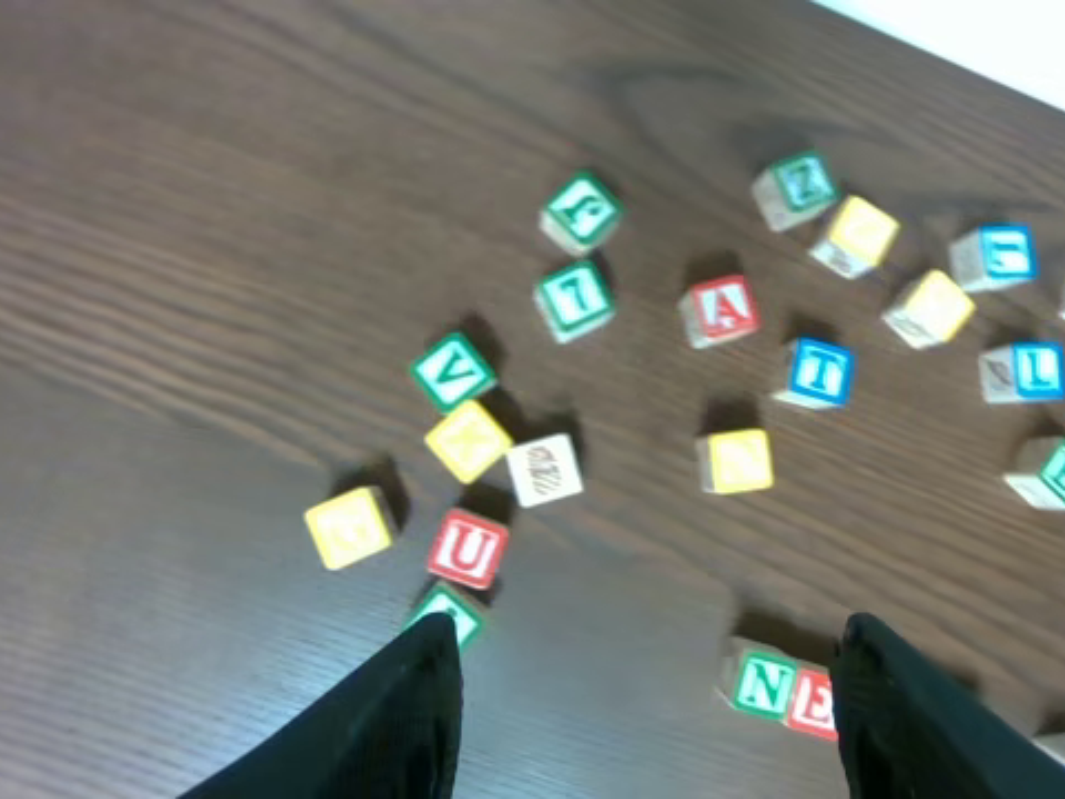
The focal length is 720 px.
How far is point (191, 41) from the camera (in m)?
0.375
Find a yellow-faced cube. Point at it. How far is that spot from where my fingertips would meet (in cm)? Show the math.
Where the fingertips would meet: at (635, 656), depth: about 9.5 cm
Yellow-faced cube: at (733, 453), depth: about 36.9 cm
Ahead = object depth - fingertip depth = 36.9 - 9.5 = 27.4 cm
Right of the fingertips: about 4.7 cm
Down from the fingertips: about -0.7 cm
Straight-line distance = sqrt(ahead^2 + right^2 + down^2) = sqrt(27.4^2 + 4.7^2 + (-0.7)^2) = 27.8 cm
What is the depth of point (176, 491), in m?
0.351
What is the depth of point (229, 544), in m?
0.353
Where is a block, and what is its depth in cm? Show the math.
Position in the image: (930, 311)
Opposite edges: (903, 339), (954, 287)
Size in the image = sqrt((954 - 903)^2 + (339 - 287)^2) = 73 px
Real size: about 3.9 cm
Distance = focal length * real size / size in the image = 720 * 3.9 / 73 = 38.5 cm
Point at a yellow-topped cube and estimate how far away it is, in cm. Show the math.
Position in the image: (850, 245)
Opposite edges: (837, 269), (876, 208)
Size in the image = sqrt((876 - 837)^2 + (269 - 208)^2) = 72 px
Real size: about 3.9 cm
Distance = focal length * real size / size in the image = 720 * 3.9 / 72 = 39.0 cm
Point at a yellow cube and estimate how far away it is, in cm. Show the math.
Position in the image: (467, 440)
Opposite edges: (443, 464), (493, 419)
Size in the image = sqrt((493 - 443)^2 + (464 - 419)^2) = 67 px
Real size: about 3.2 cm
Distance = focal length * real size / size in the image = 720 * 3.2 / 67 = 34.4 cm
